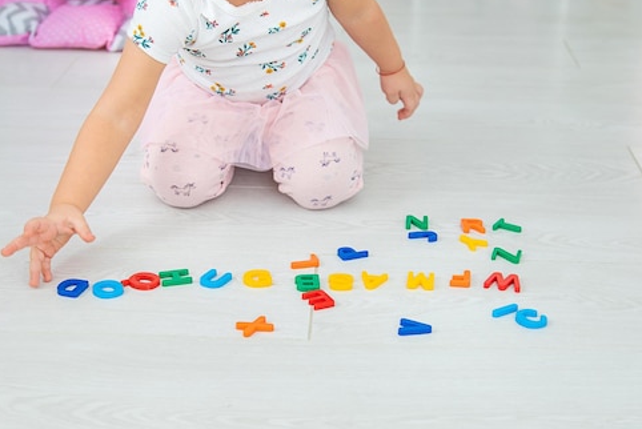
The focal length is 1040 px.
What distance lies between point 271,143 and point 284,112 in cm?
4

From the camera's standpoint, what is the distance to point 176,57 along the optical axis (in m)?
1.36

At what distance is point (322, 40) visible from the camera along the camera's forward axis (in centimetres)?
134

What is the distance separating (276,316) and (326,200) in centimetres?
25

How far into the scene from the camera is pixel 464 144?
4.81 ft

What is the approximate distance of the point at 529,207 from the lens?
1.28m

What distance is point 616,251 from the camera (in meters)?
1.16

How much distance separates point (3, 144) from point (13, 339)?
1.68 feet

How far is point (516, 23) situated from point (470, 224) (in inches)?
37.4

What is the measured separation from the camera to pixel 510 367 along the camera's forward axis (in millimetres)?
956

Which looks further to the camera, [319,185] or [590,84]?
[590,84]

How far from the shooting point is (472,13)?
212 cm

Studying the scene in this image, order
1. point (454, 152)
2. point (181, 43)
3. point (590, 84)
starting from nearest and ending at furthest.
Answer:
point (181, 43)
point (454, 152)
point (590, 84)

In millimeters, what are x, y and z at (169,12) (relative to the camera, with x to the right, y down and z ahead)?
(-164, -219, 1122)

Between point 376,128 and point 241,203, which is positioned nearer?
point 241,203

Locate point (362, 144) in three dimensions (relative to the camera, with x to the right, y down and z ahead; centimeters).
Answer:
(5, -9, 131)

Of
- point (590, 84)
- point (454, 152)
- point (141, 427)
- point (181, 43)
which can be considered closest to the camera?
point (141, 427)

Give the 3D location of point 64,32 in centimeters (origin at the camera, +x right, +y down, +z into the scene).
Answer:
(-45, -32, 184)

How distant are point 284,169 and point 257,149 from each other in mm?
64

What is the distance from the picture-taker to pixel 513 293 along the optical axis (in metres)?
1.08

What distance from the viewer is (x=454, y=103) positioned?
64.0 inches

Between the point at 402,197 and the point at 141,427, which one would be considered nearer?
the point at 141,427

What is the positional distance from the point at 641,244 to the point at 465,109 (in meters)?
0.49
